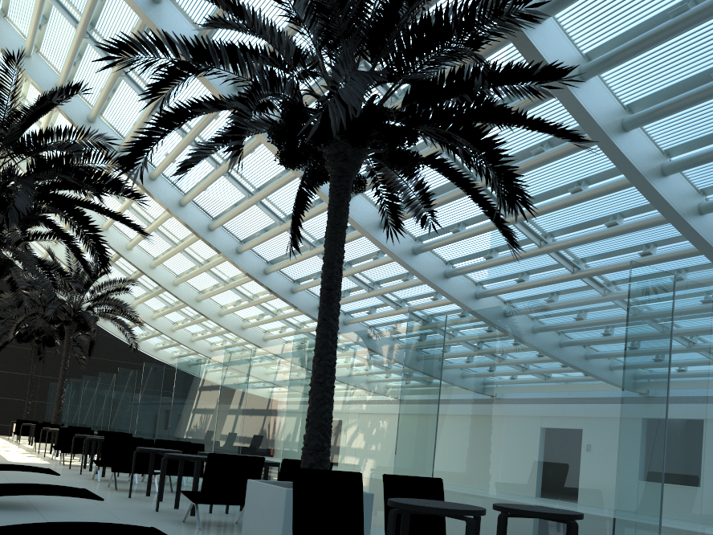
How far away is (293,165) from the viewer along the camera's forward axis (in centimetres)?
819

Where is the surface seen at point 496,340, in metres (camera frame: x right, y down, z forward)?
(1.40, 0.72, 6.96)

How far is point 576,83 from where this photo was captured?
9420 mm

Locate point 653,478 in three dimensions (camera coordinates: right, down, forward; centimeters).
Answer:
(220, 154, 493)

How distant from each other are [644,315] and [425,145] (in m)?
8.09

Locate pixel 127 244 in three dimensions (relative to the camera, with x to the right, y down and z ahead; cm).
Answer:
(-774, -72, 2434)

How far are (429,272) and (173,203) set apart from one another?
24.9 feet

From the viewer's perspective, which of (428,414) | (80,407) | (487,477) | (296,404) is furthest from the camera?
(80,407)

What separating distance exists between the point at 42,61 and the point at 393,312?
10.5 metres

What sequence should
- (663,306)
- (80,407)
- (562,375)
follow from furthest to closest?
(80,407)
(562,375)
(663,306)

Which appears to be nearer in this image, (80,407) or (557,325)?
(557,325)

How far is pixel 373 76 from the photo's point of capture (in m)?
6.58

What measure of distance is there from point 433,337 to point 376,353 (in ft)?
4.59

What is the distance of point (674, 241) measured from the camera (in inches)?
472

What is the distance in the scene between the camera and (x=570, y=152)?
1062 centimetres

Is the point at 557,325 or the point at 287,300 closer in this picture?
the point at 557,325

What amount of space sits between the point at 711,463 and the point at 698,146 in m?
6.48

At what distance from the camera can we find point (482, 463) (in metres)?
6.69

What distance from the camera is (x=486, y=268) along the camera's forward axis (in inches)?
573

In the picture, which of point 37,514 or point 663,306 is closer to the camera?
point 663,306

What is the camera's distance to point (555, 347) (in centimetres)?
625

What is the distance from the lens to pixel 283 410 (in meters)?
10.9

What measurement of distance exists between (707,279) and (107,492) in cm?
941
